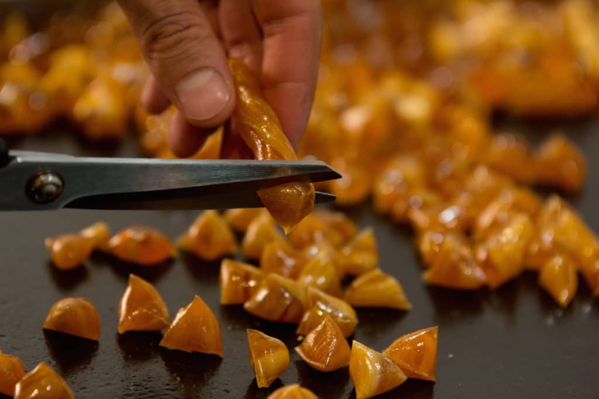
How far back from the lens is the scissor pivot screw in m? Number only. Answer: 0.310
